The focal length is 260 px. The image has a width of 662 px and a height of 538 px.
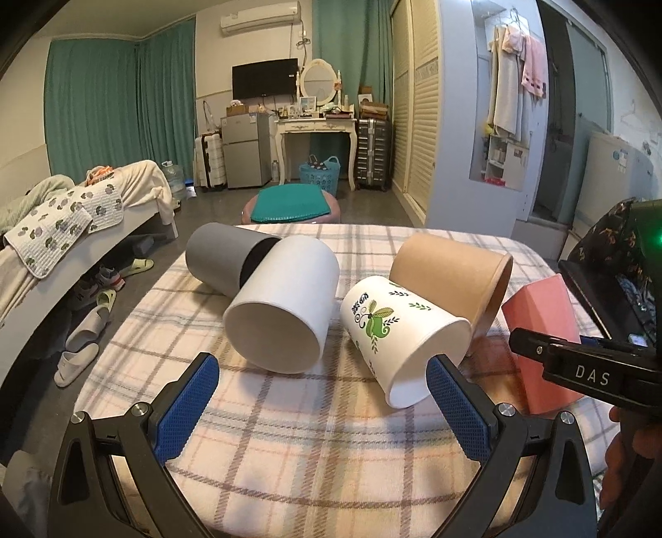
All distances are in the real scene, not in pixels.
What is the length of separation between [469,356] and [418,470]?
4.30 inches

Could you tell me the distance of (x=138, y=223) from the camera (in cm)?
116.0

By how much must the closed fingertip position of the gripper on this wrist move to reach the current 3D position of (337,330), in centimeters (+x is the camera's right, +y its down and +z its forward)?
(1.4, 0.6, 8.7)

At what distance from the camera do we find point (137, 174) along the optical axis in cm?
107.4

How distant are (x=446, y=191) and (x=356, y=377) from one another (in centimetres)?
131.1

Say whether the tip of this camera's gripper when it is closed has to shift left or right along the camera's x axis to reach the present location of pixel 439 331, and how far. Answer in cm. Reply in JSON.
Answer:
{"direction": "right", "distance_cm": 6.3}

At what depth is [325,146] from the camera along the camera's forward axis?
7.582ft

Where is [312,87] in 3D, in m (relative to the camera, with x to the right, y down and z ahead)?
(-0.091, -1.982, 2.018)

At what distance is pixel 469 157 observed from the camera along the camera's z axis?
1.041m

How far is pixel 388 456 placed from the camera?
0.415 ft

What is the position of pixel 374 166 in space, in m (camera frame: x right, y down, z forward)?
(0.494, -1.086, 2.165)

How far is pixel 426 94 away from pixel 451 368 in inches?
67.07

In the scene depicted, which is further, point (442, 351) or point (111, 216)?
point (111, 216)

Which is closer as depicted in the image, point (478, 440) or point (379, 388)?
point (478, 440)

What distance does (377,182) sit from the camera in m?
2.248

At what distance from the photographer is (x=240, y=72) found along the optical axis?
193.8 cm

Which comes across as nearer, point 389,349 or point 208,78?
point 389,349

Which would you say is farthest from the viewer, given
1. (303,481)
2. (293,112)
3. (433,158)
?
(293,112)

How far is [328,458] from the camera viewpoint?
12.8 cm

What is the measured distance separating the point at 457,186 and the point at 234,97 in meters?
2.463

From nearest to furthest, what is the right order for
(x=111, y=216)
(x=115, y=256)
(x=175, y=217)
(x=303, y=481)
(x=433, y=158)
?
(x=303, y=481) → (x=111, y=216) → (x=433, y=158) → (x=115, y=256) → (x=175, y=217)

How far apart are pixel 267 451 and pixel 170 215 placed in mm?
1670

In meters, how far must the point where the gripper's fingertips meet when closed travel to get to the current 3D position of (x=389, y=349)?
0.038

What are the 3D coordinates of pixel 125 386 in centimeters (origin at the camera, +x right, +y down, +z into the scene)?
(-16.9, 8.9, 15.7)

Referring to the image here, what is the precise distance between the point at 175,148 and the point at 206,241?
11.160ft

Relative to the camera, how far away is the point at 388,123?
6.599ft

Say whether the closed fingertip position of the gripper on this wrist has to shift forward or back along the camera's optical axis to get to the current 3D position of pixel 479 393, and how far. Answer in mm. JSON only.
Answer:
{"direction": "back", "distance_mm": 59}
